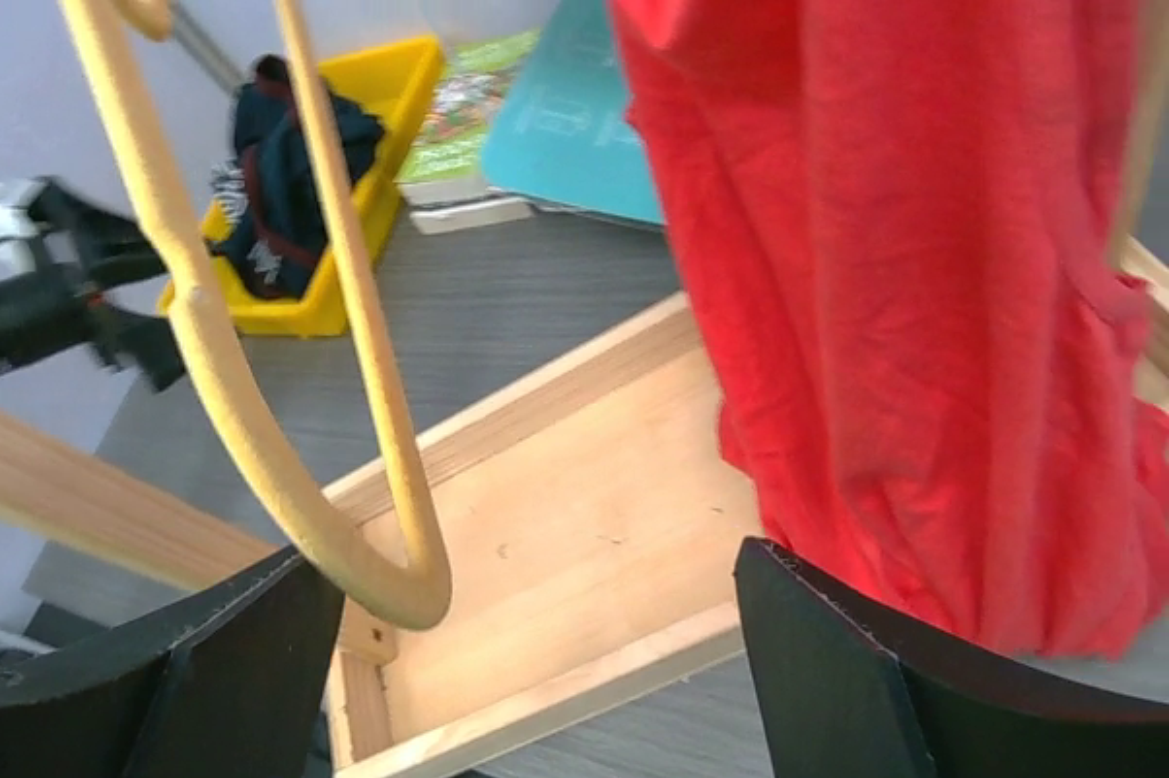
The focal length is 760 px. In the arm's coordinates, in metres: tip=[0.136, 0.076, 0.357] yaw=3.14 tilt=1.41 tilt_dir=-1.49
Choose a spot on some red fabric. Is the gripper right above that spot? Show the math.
Red fabric: pixel (886, 175)
Spot straight below the gripper: (814, 772)
Offset right in the picture: about 0.085 m
Offset up in the picture: about 0.112 m
Picture right, in the arm's axes = (cos(yaw), sin(yaw)) = (cos(3.14), sin(3.14)) = (-1.000, 0.002)
Picture up, in the arm's axes = (-sin(yaw), cos(yaw)) = (-0.002, -1.000)
Move = offset right * picture right + offset up * picture up = 0.085 * (-1.000, 0.002) + 0.112 * (-0.002, -1.000) = (-0.085, -0.112) m
Target = tip + move = (0.136, 0.076) + (-0.085, -0.112) = (0.051, -0.036) m
Length of the move = sqrt((-0.085)^2 + (-0.112)^2) = 0.141 m
Lined up (within 0.02 m)? 0.141 >= 0.02, so no
